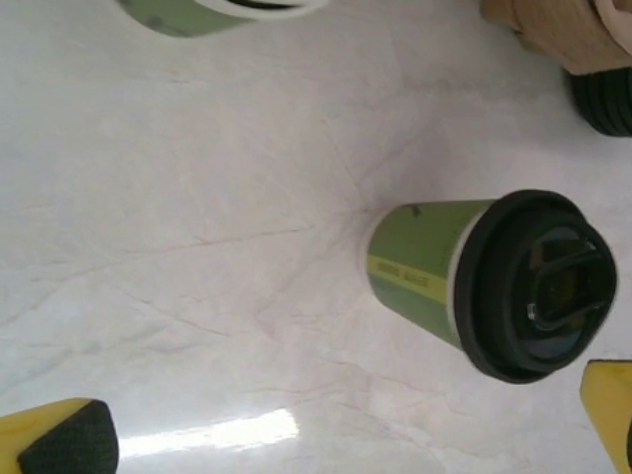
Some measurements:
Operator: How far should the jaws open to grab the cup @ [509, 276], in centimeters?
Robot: 8.1 centimeters
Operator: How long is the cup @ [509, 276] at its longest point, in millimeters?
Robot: 114 millimeters
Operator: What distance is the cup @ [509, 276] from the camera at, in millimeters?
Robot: 222 millimeters
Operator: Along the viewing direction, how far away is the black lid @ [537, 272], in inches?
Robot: 8.9 inches
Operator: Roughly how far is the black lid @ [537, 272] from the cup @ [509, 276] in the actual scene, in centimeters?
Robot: 1.3 centimeters
